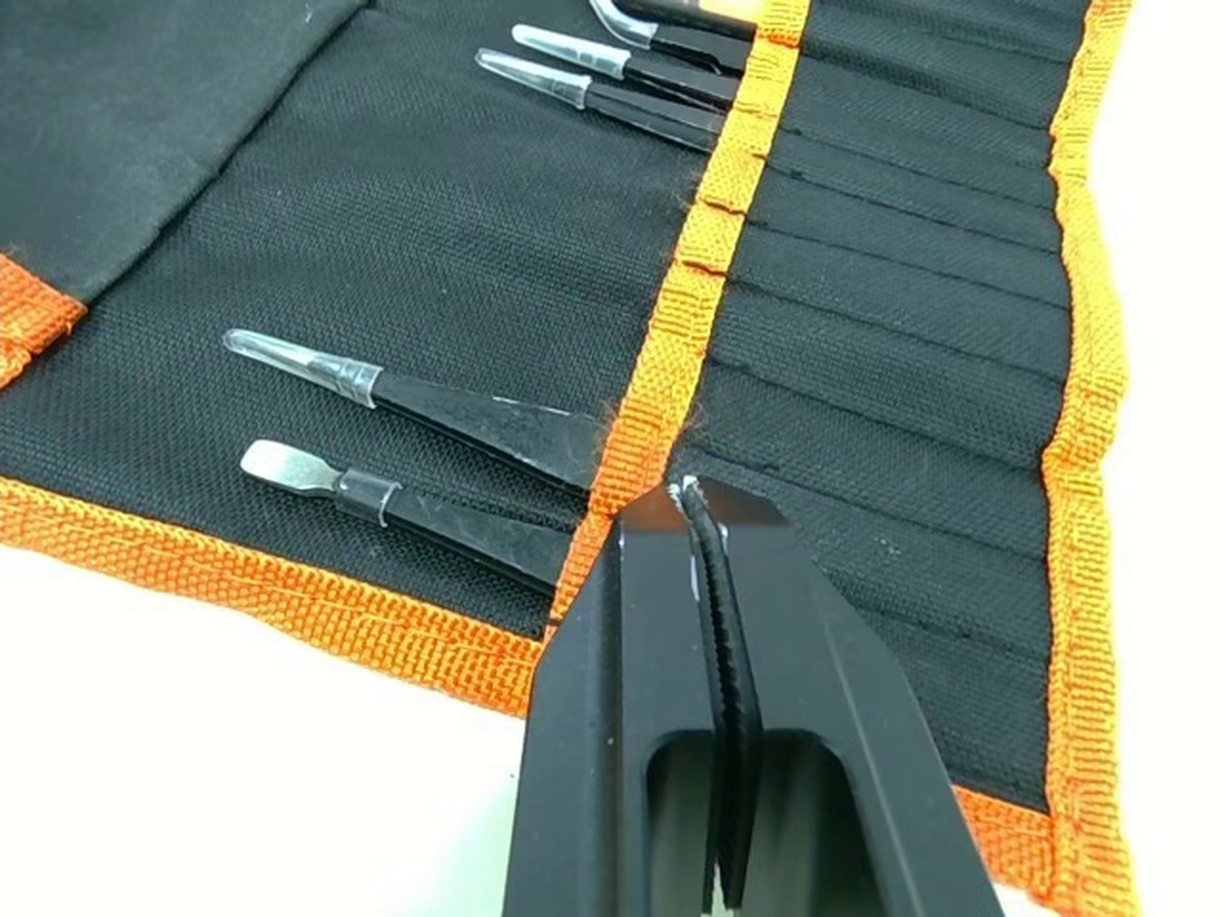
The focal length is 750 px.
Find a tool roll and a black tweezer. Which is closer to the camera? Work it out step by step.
Tool roll: pixel (829, 316), depth ~ 12.4 cm
Black tweezer: pixel (690, 125), depth ~ 14.5 cm
Depths: 12.4 < 14.5
Closer: tool roll
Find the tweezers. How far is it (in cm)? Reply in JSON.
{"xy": [715, 52], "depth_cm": 15.2}
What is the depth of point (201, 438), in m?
0.11
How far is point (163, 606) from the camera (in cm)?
9.6
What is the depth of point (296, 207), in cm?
12.8
